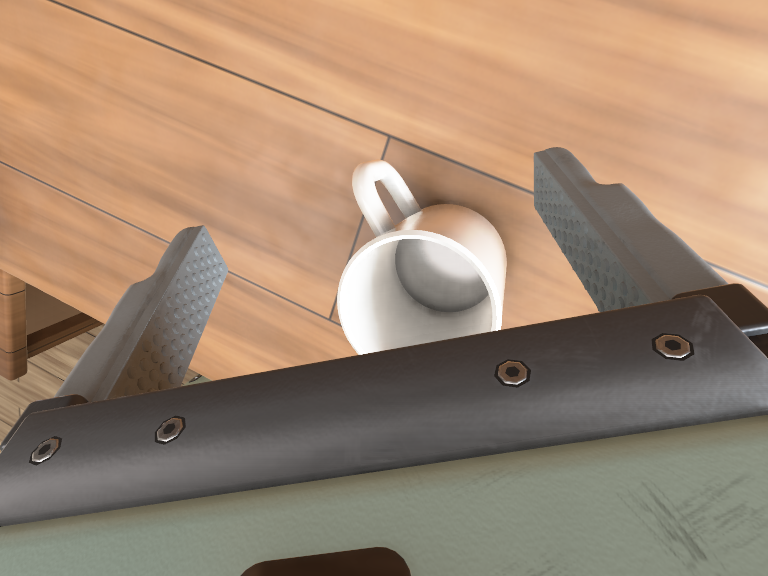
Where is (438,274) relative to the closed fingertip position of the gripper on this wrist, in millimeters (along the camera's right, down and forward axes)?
(41, 16, 138)

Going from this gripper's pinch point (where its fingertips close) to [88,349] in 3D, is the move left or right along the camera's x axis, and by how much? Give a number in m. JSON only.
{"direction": "left", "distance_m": 0.067}

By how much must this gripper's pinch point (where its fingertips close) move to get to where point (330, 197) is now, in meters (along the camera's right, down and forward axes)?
(-0.031, -0.037, 0.149)

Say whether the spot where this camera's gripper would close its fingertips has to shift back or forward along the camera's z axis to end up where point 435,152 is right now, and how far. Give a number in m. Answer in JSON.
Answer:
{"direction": "forward", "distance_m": 0.119}

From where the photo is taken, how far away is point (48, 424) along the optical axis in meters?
0.072

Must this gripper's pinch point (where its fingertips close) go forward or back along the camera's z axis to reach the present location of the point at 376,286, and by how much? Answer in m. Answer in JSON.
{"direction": "forward", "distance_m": 0.111}

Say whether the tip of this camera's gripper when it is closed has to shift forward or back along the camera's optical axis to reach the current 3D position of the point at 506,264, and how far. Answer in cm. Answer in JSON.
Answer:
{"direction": "forward", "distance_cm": 11.9}

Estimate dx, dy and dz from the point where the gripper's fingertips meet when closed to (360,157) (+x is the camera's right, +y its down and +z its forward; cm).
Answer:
(-1.0, -5.9, 13.4)

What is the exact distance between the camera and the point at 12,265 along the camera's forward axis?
0.421 metres

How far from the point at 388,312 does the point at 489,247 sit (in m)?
0.075

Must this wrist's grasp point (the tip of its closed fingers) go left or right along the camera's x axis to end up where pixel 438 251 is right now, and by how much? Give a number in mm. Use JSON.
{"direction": "right", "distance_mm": 40}

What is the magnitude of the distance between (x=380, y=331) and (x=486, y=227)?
0.085 meters

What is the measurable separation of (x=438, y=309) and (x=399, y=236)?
11.0cm

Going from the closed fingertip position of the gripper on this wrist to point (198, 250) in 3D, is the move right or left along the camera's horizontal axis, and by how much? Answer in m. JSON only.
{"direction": "left", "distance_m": 0.055}

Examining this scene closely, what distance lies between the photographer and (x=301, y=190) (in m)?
0.305

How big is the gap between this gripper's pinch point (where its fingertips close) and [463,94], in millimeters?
144

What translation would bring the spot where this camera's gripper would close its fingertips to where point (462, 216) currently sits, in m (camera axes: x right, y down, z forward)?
(0.048, -0.014, 0.092)

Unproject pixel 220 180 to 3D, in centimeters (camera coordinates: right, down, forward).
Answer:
(-12.0, -7.9, 32.1)

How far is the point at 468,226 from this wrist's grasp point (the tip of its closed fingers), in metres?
0.091

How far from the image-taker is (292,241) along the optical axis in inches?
12.60
